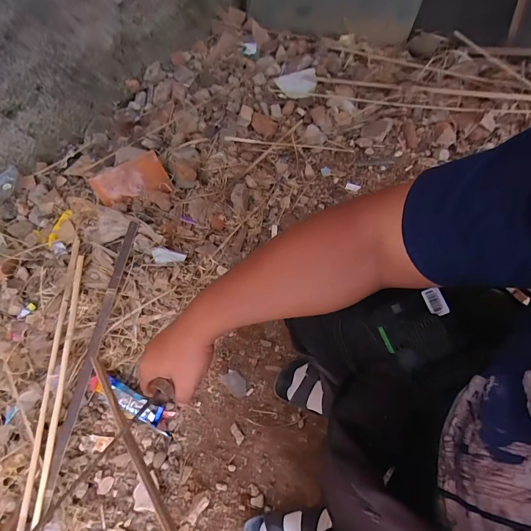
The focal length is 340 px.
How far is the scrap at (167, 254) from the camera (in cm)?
88.9
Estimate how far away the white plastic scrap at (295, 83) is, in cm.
119.9
